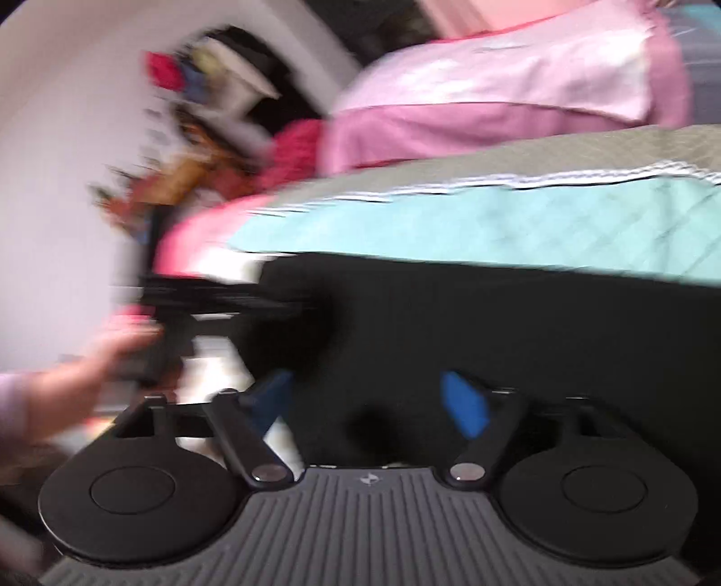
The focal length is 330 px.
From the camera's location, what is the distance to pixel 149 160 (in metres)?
1.595

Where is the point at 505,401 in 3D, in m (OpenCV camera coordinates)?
(0.038, 0.031, 0.085)

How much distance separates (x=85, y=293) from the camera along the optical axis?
154.7cm

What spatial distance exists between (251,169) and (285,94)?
529 millimetres

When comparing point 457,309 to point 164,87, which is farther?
point 164,87

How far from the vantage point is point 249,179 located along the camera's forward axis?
5.767 feet

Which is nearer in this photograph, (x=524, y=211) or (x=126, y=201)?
(x=524, y=211)

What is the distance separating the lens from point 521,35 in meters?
0.601

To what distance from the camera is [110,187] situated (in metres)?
1.499

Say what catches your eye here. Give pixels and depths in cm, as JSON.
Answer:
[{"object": "black pants", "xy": [518, 325], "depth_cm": 15.1}]

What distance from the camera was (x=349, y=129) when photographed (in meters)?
0.947

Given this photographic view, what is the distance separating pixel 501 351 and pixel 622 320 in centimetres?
6.1

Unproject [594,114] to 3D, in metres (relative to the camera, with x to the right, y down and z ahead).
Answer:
(0.425, -0.334, 0.463)

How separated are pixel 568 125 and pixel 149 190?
185.7cm

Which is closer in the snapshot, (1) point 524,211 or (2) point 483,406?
(2) point 483,406

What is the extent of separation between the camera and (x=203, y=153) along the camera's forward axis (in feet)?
5.371

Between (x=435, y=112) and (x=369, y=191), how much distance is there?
504 millimetres

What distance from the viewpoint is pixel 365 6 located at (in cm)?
128.2
